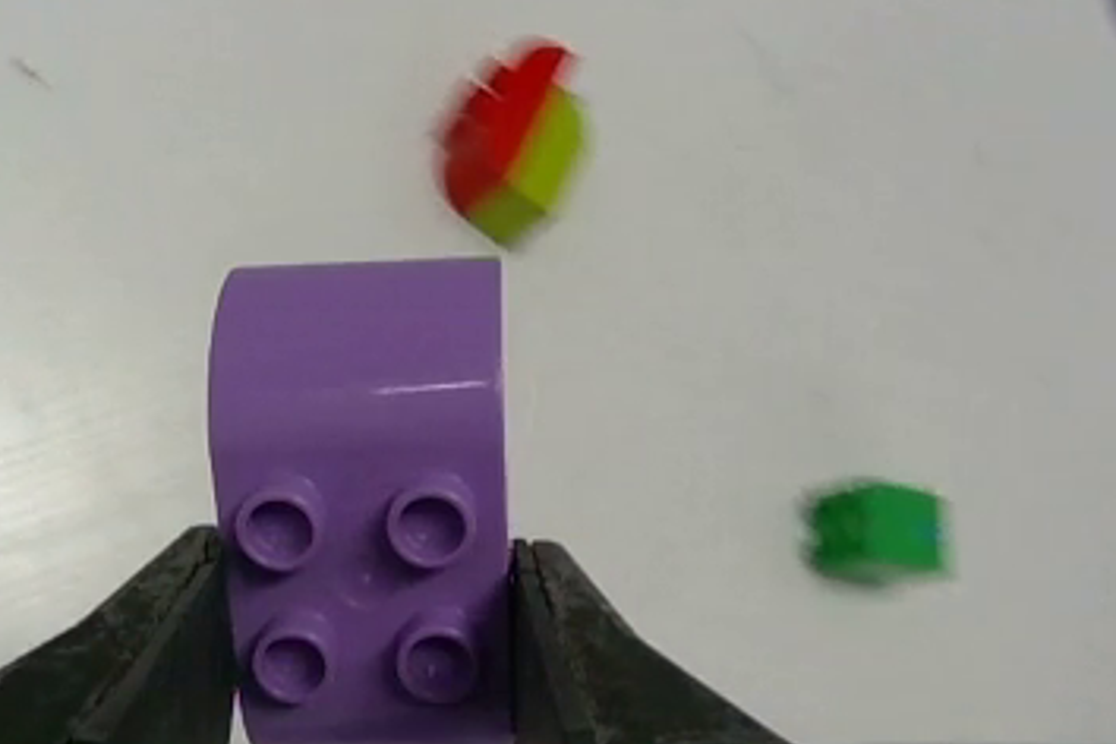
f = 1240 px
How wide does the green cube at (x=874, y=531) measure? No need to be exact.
The green cube at (x=874, y=531): about 48 millimetres.
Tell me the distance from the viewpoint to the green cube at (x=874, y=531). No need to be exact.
Looks like 453 millimetres.
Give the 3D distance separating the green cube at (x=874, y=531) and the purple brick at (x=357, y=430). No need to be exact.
About 369 millimetres apart.
